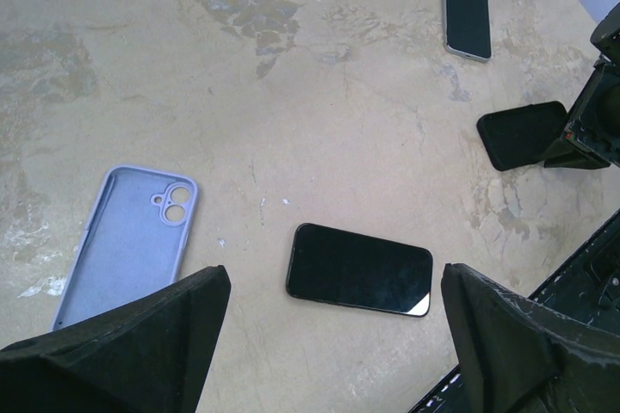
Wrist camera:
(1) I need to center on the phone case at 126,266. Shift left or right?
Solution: left
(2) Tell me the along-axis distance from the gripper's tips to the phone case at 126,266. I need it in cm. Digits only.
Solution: 8.7
